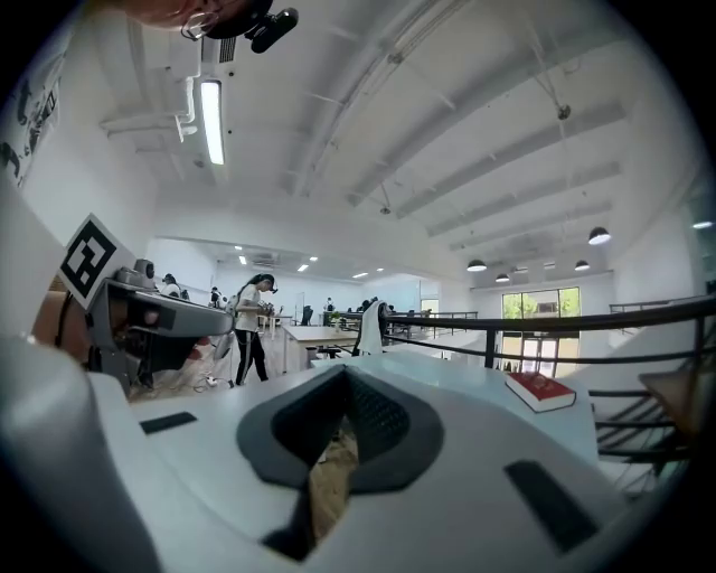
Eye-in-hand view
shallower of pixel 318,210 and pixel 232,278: pixel 318,210
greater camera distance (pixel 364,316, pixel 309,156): pixel 309,156
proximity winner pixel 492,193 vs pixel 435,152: pixel 435,152
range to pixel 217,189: 2.70 metres
